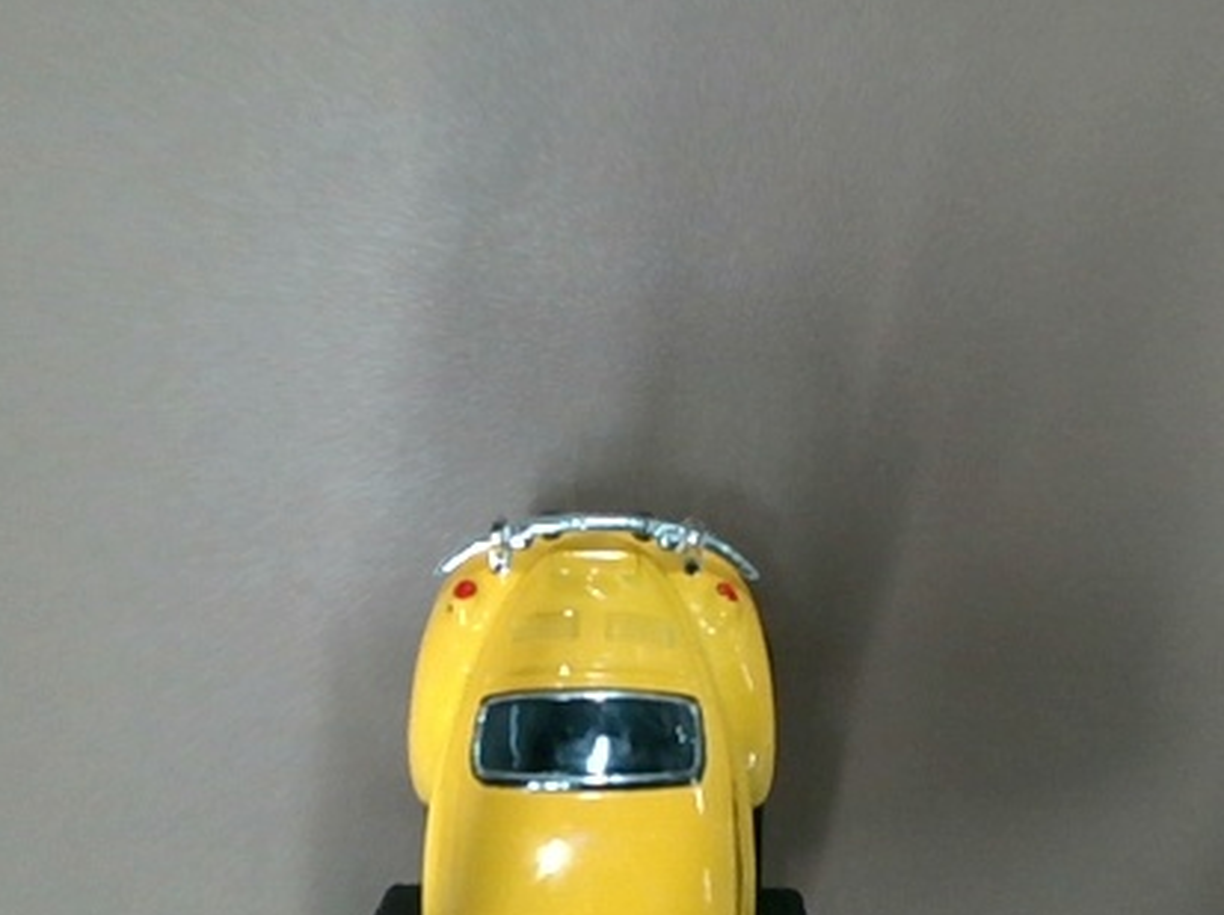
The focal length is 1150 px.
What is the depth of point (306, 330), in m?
0.185
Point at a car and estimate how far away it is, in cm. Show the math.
Pixel: (591, 685)
Edge pixels: (425, 864), (754, 864)
Size in the image = 754 − 425 = 329 px
Real size ≈ 4.2 cm
Depth = focal length × real size / size in the image = 1150 × 4.2 / 329 = 14.7 cm
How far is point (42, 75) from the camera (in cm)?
17.9
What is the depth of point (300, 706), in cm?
19.1
